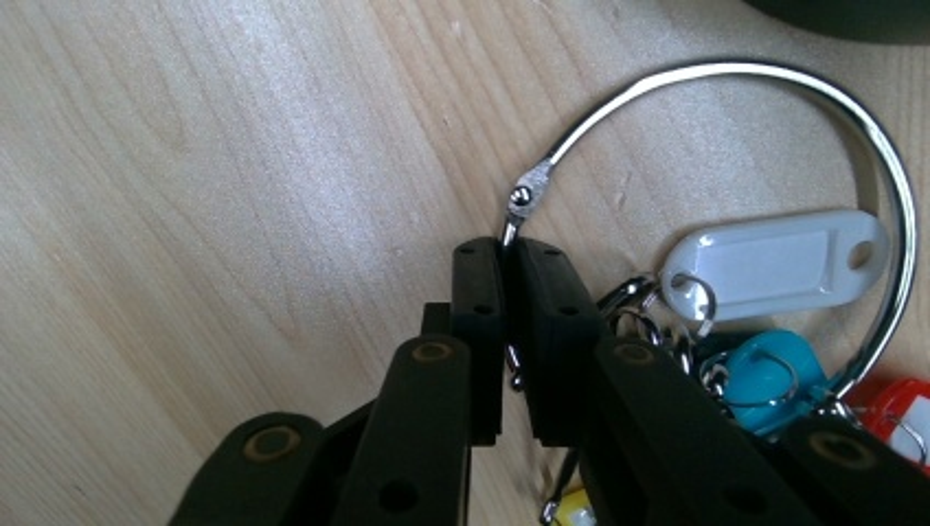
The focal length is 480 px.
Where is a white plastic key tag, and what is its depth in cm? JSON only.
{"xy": [773, 264], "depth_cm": 10.0}
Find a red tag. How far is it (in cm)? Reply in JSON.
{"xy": [904, 410], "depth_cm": 10.7}
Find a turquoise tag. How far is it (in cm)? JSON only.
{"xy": [768, 373], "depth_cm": 9.9}
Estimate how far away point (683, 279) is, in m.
0.103
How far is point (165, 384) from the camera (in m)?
0.118
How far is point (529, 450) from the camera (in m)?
0.123
